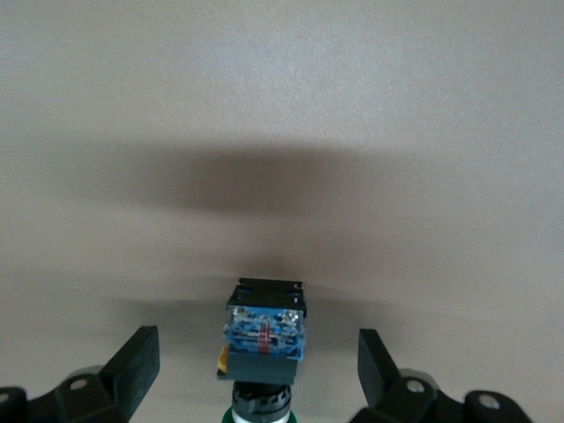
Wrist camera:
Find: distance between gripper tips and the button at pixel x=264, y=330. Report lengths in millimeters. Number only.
20
